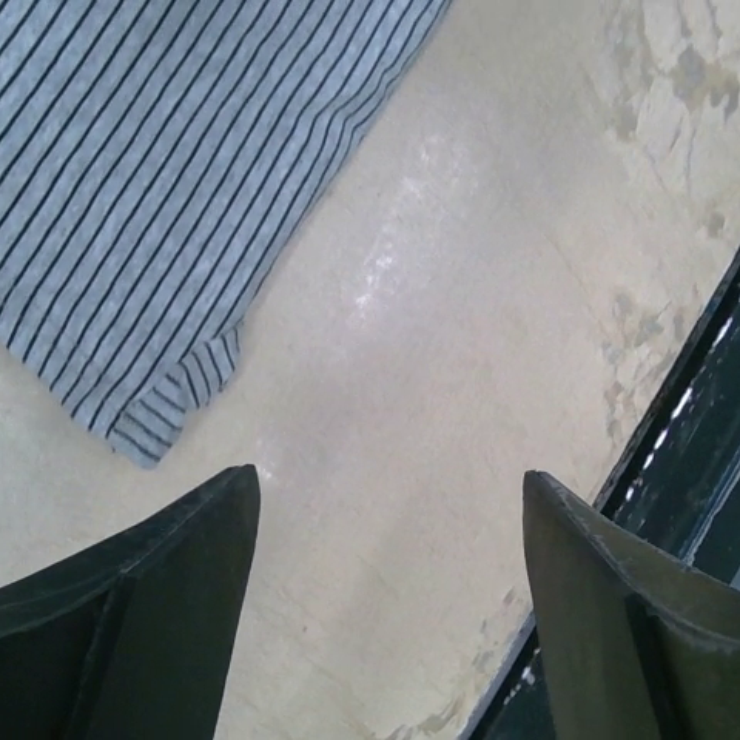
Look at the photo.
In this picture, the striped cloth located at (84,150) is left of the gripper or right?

left

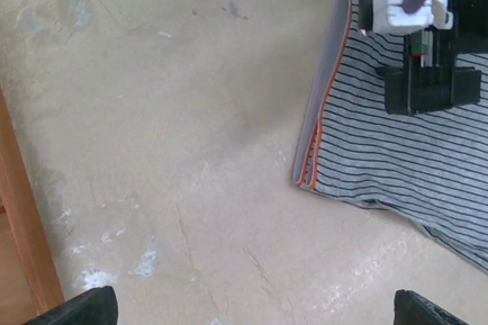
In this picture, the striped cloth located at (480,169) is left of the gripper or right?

right

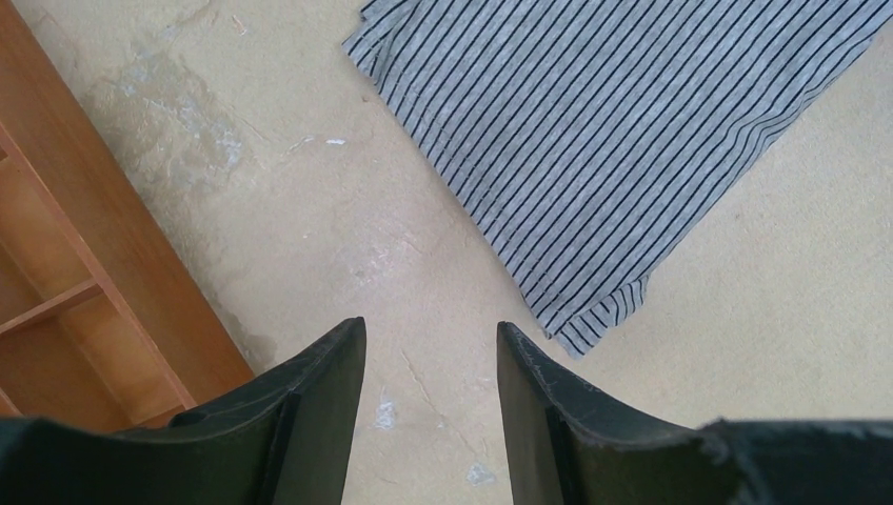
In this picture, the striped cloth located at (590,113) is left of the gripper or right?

right

